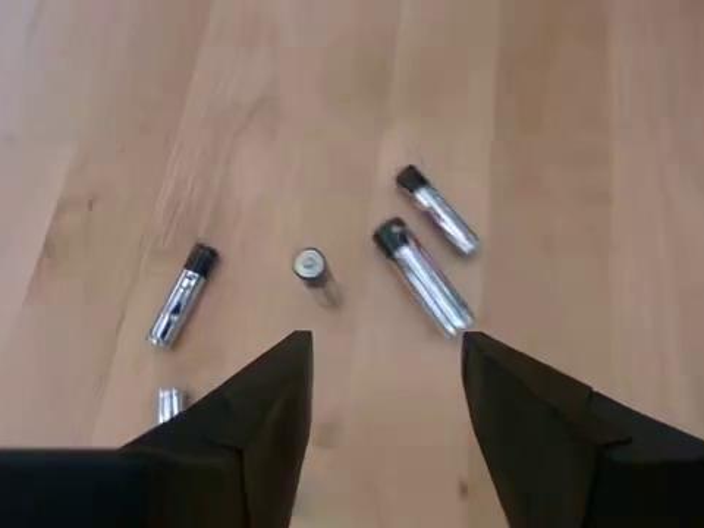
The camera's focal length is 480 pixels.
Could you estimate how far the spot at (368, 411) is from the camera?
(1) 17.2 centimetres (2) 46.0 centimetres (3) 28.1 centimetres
1
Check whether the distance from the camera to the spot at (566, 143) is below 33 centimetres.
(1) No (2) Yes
2
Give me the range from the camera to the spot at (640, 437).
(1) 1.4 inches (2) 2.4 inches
2
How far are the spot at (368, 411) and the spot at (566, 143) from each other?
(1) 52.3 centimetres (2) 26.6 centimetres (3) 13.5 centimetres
3
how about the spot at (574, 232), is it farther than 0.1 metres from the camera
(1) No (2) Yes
2
